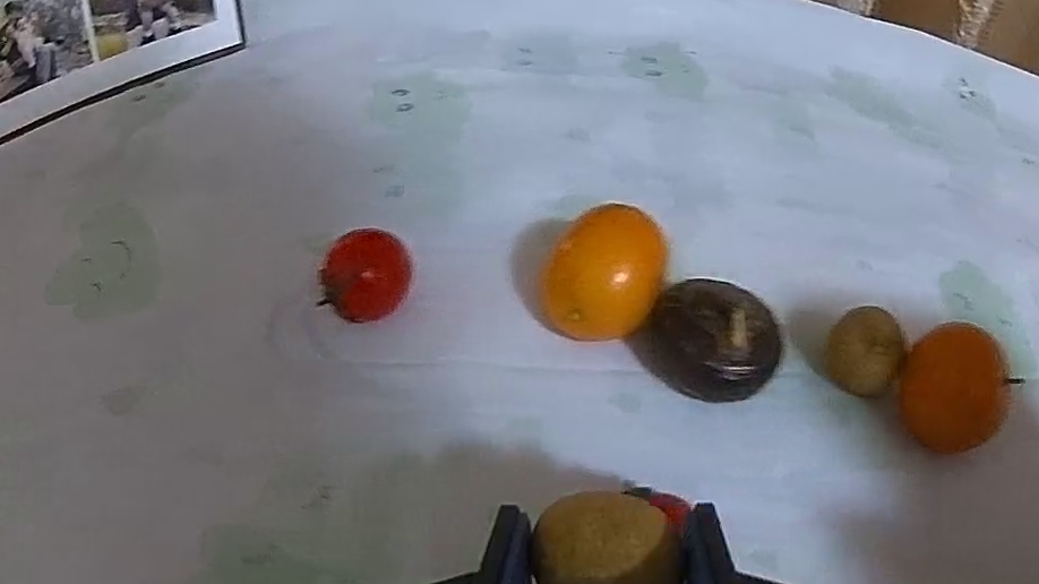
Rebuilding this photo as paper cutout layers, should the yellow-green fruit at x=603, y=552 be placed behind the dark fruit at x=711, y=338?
No.

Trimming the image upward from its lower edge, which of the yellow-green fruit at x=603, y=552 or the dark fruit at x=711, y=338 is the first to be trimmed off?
The yellow-green fruit.

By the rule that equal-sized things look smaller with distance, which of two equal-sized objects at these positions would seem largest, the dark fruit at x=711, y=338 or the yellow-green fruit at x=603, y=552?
The yellow-green fruit.

